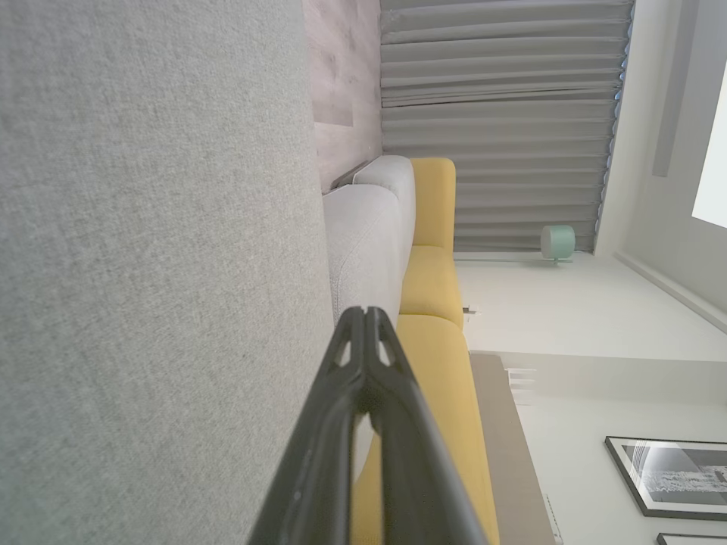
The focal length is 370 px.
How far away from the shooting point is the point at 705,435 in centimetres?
170.3

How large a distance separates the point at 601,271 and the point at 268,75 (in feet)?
11.667

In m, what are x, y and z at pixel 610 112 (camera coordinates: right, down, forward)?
(2.130, -1.384, 3.189)

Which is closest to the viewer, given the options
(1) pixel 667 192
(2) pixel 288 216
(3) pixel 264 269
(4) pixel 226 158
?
(4) pixel 226 158

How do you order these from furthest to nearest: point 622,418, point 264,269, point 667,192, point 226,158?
point 667,192 > point 622,418 > point 264,269 > point 226,158

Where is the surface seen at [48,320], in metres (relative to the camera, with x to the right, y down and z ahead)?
(-0.093, 0.014, 0.105)

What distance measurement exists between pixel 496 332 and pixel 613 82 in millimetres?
2532

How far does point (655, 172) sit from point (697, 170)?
51.1 centimetres

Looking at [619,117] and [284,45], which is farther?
[619,117]

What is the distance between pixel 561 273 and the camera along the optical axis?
10.245 feet

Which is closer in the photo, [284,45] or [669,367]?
[284,45]

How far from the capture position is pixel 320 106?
5.235 ft

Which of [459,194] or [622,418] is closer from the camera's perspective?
[622,418]

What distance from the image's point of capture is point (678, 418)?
182.8cm

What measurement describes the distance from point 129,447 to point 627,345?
2.444 m

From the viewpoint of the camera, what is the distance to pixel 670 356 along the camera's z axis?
6.140ft

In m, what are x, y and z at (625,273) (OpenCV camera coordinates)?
(2.193, 0.008, 3.071)

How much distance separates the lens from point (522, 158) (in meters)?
3.407

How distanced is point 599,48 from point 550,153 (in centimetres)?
87.4

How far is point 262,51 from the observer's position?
24.2 centimetres

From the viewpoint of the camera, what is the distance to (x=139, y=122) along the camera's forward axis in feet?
0.455

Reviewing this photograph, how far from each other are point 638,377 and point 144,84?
2433 mm

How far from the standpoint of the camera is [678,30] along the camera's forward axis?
9.340 ft
